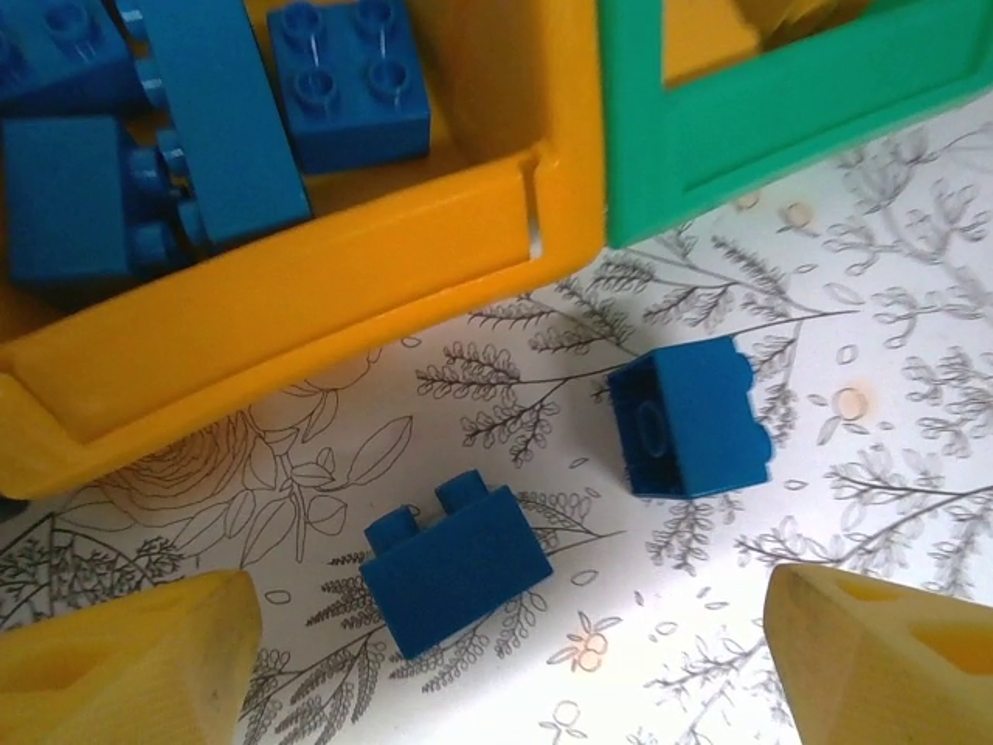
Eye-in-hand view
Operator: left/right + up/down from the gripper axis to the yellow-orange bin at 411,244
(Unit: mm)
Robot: 18 mm left, 45 mm up.
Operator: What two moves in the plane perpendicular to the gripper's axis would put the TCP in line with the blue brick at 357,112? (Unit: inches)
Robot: 1.3 in left, 2.6 in up.
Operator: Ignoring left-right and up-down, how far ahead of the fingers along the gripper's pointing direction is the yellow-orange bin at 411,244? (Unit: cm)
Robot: Approx. 4.1 cm.
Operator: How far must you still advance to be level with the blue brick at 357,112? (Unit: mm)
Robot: Approx. 76 mm.
